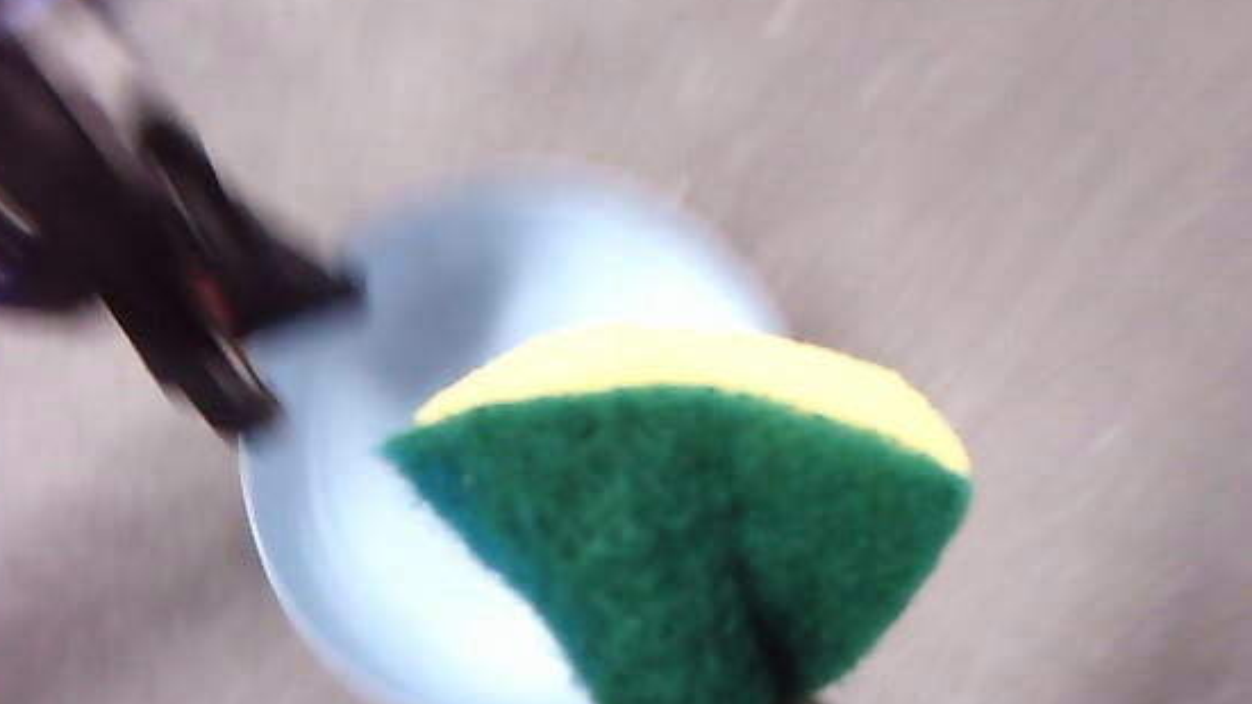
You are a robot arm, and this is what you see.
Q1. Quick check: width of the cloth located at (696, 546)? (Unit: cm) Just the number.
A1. 5.2

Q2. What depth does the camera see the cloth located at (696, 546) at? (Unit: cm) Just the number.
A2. 10.0

